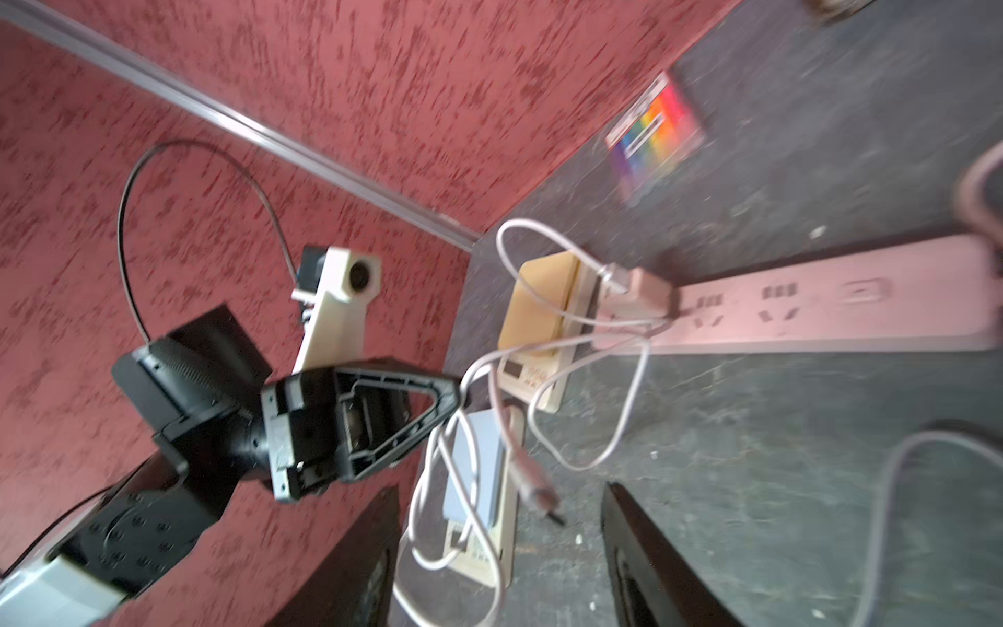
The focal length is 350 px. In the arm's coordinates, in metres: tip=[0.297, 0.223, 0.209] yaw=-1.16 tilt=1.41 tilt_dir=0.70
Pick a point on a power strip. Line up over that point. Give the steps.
Power strip: pixel (896, 312)
Spot straight below the gripper: (859, 583)
Offset right in the picture ≈ 0.081 m
Offset up in the picture ≈ 0.085 m
Picture right, in the arm's axes = (cos(yaw), sin(yaw)) = (cos(-1.16), sin(-1.16)) = (0.399, -0.917)
Picture up, in the arm's axes = (-sin(yaw), cos(yaw)) = (0.917, 0.399)
Move = offset right × picture right + offset up × picture up = 0.081 × (0.399, -0.917) + 0.085 × (0.917, 0.399) = (0.110, -0.040) m
Target = tip + move = (0.297, 0.223) + (0.110, -0.040) = (0.407, 0.183) m
Distance to move = √(0.110² + (-0.040)²) = 0.117 m
Lined up already (within 0.02 m)? 0.117 ≥ 0.02, so no
